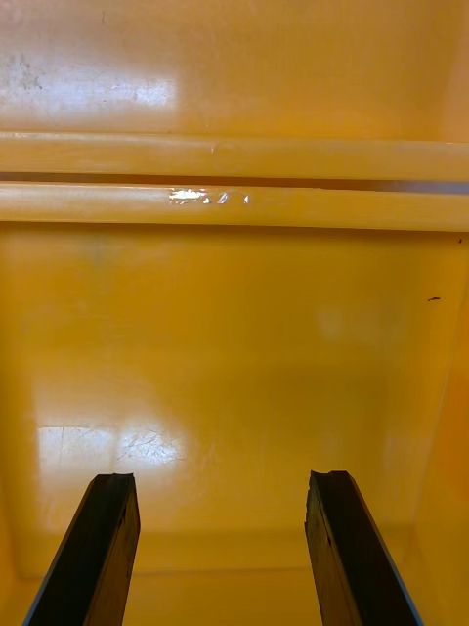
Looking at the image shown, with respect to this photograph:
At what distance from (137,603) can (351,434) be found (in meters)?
0.200

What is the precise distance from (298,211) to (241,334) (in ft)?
0.334

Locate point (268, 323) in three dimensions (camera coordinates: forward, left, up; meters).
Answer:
(0.236, -0.026, -0.012)

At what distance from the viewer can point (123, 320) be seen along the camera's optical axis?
0.230 metres

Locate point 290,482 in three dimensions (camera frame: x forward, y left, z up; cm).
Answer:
(27.3, -4.7, -12.8)

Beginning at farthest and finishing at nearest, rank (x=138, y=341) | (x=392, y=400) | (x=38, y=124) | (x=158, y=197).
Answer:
1. (x=392, y=400)
2. (x=138, y=341)
3. (x=38, y=124)
4. (x=158, y=197)

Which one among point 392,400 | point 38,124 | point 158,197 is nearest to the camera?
point 158,197

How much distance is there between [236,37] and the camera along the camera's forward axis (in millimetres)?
190

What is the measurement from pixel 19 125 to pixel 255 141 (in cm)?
13.2

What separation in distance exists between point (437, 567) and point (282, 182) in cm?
29.2

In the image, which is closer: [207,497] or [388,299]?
[388,299]

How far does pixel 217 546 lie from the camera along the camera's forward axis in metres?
0.287

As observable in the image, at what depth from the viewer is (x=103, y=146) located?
14.3cm

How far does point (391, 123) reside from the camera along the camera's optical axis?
8.10 inches

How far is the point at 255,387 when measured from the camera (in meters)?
0.249

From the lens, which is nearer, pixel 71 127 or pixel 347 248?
pixel 71 127

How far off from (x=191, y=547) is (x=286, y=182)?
0.891ft

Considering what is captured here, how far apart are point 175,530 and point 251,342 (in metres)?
0.157

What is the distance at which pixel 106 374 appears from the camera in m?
0.240

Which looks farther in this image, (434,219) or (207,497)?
(207,497)

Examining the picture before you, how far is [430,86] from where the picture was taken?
0.201 meters

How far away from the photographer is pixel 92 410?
247mm

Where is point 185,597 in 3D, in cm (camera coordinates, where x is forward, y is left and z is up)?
(28.2, 3.0, -21.8)
